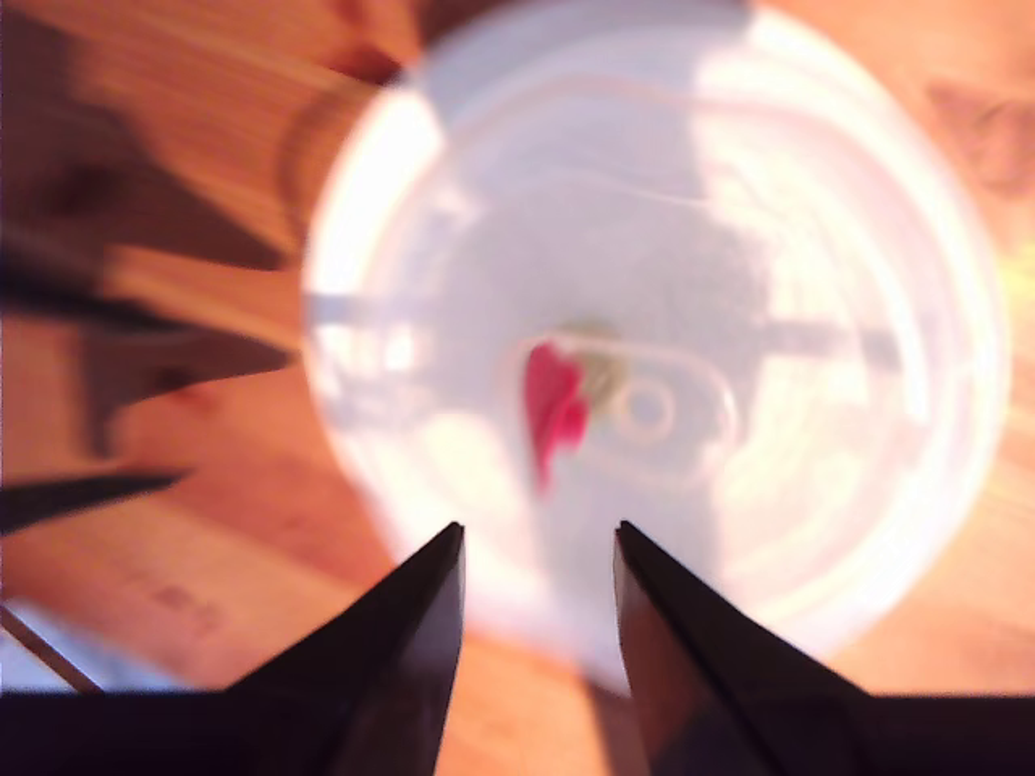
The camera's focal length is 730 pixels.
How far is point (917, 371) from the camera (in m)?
0.207
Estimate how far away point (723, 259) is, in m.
0.214
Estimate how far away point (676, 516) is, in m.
0.236
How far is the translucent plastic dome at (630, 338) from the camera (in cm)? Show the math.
Physical span: about 20.9 cm
Opposite edges: (314, 392), (993, 277)
Apparent span = sqrt((993 - 314)^2 + (392 - 277)^2) = 689 px
Distance from the camera = focal length * physical span / apparent span = 730 * 20.9 / 689 = 22.1 cm
